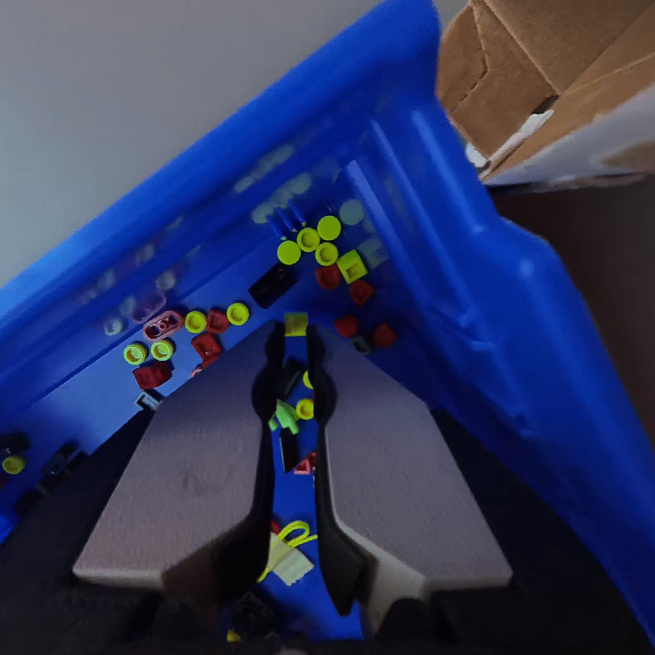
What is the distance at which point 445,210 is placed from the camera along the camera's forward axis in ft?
0.23

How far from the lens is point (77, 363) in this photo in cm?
15.4

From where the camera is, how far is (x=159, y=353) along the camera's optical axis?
15.9 cm

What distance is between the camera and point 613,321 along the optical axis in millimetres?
173

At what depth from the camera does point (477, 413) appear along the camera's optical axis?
128 millimetres

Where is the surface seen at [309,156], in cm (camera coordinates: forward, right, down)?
(8.0, -0.4, -2.9)

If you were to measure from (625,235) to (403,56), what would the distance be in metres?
0.14

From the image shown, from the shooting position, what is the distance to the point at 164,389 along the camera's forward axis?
0.16m

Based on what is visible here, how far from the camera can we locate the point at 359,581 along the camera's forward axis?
68 mm

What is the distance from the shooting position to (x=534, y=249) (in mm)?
64

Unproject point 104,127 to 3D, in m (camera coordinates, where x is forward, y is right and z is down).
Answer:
(0.148, -0.074, -0.064)

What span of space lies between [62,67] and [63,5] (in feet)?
0.05

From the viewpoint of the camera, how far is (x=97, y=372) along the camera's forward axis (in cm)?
16.2

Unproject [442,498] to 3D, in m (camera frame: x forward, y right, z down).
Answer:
(0.075, 0.019, 0.030)
